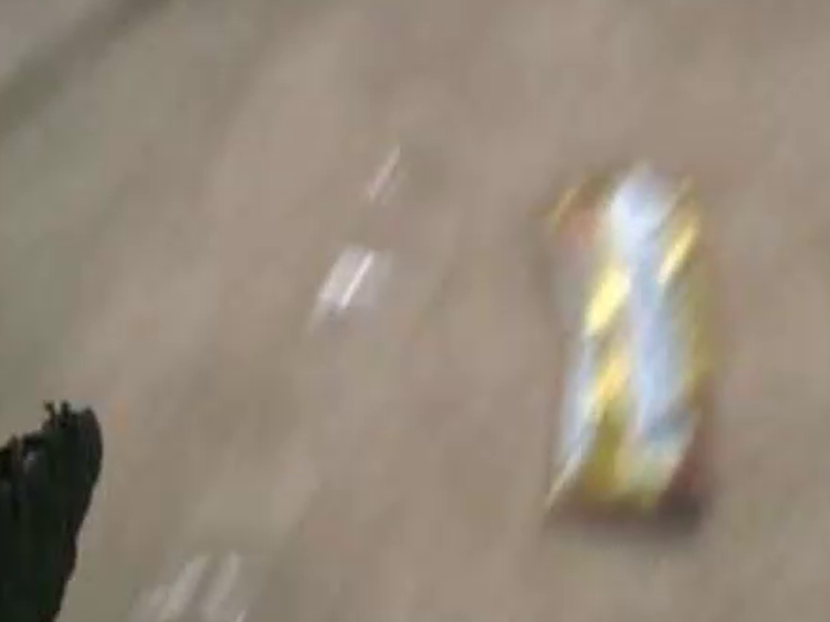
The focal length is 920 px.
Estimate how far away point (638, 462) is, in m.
0.45
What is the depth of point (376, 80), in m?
0.64
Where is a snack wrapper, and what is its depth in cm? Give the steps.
Pixel: (632, 340)
Edge pixels: (564, 340), (713, 341)
Size in pixels = sqrt((713 - 564)^2 + (341 - 340)^2) = 149 px
Physical size: about 8.1 cm
Depth = focal length * physical size / size in pixels = 920 * 8.1 / 149 = 50.0 cm
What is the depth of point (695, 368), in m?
0.48
